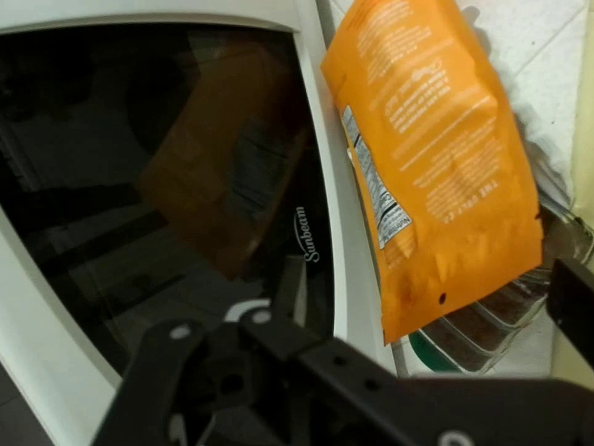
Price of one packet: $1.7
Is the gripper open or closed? I can't tell for sure, because the gripper is only partly in view.
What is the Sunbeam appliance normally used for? Probably heating food, like a microwave
How far does the camera sit from pixel (77, 425)? Measure in millimetres. No need to be exact. 242 mm
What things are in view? A white and black Sunbeam appliance, an orange packet, clear plastic containers, and black gripper parts
Report the depth value at the orange packet at pixel (435, 167). Measure in millimetres. No need to be exact. 216 mm
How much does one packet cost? $1.7
From this vantage point, how far off is pixel (12, 279)? Measure in millimetres. No need to be exact. 216 mm
Estimate the camera's range to pixel (354, 188). Measure in millimetres. No need to be exact. 344 mm
